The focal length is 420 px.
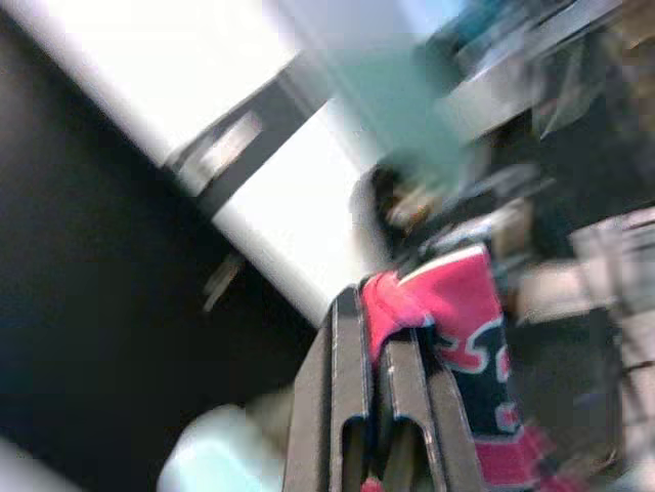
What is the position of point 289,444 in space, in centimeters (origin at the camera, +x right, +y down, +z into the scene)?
(-0.7, 3.3, 6.6)

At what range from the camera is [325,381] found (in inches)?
2.91

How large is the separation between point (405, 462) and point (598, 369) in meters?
0.94

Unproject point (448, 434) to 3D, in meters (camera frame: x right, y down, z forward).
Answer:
(0.019, 0.032, 0.067)

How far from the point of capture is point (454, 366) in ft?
0.28

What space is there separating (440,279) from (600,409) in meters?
0.92

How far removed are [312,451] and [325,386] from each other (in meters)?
0.01

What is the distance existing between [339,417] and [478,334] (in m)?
0.04

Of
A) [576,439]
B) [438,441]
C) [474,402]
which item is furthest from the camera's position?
[576,439]

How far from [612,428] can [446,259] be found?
910 mm

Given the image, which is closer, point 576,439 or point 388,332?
point 388,332

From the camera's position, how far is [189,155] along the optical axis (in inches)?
46.51

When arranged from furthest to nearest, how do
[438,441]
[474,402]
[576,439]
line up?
[576,439] → [474,402] → [438,441]

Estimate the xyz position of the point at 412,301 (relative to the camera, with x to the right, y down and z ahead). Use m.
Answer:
(0.017, 0.012, 0.083)

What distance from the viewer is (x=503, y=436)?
0.09m

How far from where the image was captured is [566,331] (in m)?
0.89

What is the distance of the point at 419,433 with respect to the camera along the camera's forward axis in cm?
6.5

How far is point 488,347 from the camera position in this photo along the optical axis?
84mm

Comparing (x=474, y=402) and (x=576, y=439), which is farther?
(x=576, y=439)

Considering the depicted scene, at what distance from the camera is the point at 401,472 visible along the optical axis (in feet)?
0.22

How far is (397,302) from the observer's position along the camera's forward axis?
0.08 meters

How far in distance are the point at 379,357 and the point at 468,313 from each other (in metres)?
0.02
